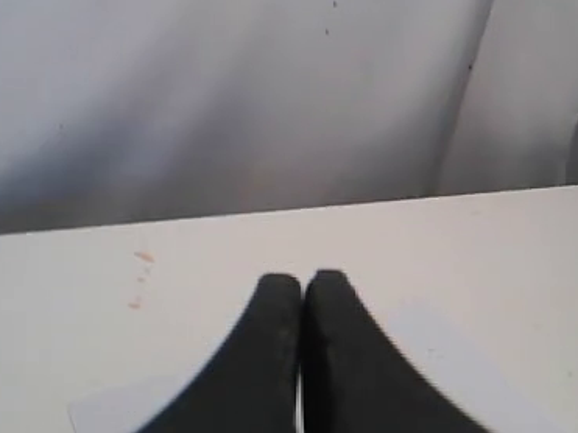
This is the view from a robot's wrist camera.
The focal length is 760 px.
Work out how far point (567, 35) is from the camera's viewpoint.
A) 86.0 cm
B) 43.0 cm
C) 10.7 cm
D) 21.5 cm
A) 86.0 cm
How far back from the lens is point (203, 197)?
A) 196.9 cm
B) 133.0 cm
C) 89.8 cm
C) 89.8 cm
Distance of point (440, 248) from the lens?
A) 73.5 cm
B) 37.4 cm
A) 73.5 cm
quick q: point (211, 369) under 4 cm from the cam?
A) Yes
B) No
B) No
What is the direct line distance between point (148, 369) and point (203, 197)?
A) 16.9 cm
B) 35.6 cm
B) 35.6 cm
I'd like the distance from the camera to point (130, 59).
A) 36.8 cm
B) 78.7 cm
B) 78.7 cm
